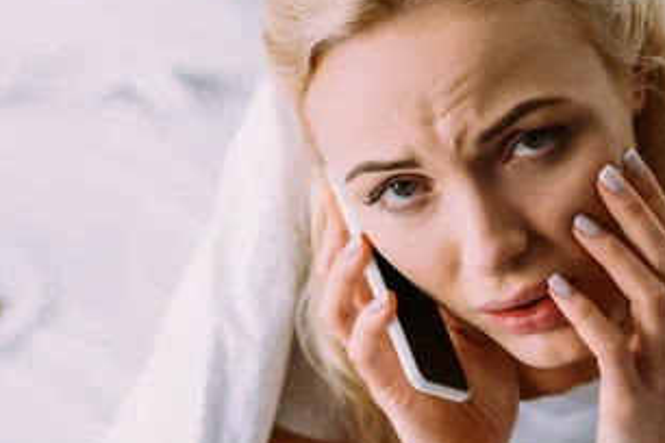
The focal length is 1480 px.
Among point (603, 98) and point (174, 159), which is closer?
point (603, 98)

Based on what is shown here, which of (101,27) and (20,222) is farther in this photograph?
(101,27)

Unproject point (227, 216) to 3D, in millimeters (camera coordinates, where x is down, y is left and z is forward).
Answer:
(-4, 74, 1040)

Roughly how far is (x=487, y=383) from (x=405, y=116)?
0.75ft

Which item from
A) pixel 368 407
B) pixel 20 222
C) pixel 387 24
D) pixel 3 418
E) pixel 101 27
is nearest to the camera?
pixel 387 24

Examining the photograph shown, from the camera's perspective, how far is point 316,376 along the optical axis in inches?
40.0

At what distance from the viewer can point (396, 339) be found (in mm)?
920

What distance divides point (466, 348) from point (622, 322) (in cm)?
11

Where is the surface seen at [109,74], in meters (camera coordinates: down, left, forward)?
(-0.20, 0.31, 2.06)

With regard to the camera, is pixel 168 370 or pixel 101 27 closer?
pixel 168 370

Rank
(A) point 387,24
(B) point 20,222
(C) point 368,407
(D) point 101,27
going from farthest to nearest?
(D) point 101,27, (B) point 20,222, (C) point 368,407, (A) point 387,24

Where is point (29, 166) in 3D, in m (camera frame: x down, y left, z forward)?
(-0.07, 0.38, 1.89)

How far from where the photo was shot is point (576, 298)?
0.84 m

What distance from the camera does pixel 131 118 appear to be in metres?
1.99

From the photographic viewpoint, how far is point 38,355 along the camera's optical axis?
1.49 metres

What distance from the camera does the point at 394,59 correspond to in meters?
0.84

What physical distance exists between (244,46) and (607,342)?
132cm

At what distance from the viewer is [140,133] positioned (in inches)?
76.6

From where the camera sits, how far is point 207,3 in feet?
6.91

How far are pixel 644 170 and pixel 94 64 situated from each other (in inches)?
52.2

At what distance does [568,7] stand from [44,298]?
0.87 metres

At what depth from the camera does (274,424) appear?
1.02m

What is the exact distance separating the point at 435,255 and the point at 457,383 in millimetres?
85
